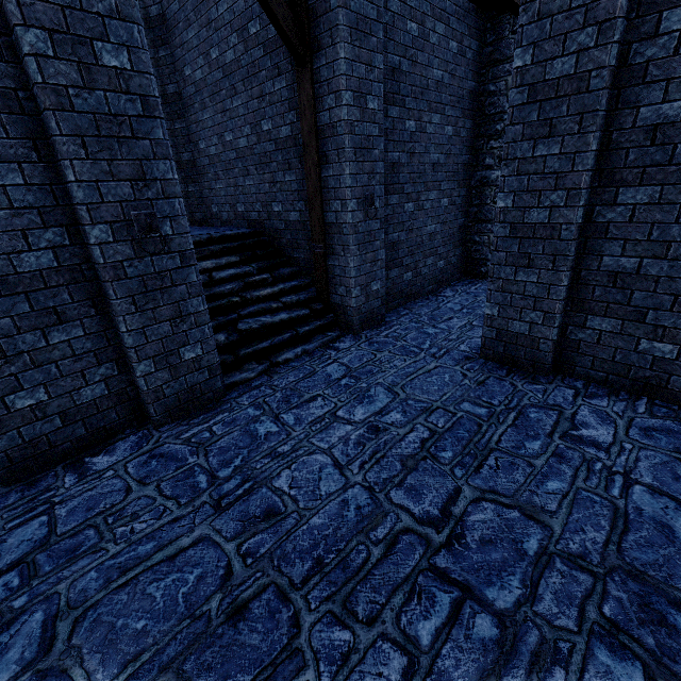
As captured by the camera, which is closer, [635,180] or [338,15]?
[635,180]

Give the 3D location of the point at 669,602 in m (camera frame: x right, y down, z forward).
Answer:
(2.16, 1.72, 2.23)

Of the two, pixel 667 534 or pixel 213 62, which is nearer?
pixel 667 534

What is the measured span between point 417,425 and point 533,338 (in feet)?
7.20

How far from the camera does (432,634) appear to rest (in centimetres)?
215

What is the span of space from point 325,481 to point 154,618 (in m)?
1.59

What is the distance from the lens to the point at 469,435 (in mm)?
3809

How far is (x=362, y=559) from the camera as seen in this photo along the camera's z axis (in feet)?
8.58

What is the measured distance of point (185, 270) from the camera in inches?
159

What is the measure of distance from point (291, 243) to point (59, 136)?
15.1 ft

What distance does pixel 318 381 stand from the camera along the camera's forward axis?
201 inches

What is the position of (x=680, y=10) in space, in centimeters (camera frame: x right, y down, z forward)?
(310, -302, 311)

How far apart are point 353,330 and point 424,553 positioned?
14.4ft

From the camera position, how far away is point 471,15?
726 centimetres

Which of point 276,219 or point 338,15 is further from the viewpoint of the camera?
point 276,219

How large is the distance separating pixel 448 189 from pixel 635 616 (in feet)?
26.9

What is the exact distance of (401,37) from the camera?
5980 millimetres

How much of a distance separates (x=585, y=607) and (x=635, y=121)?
14.7 ft

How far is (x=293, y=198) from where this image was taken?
22.5 ft

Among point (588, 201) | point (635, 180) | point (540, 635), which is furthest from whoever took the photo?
point (588, 201)

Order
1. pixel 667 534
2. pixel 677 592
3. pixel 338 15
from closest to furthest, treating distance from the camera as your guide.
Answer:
pixel 677 592
pixel 667 534
pixel 338 15

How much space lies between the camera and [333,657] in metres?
2.08

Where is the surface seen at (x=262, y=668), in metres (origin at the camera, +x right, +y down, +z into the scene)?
(-0.47, 1.97, 2.05)
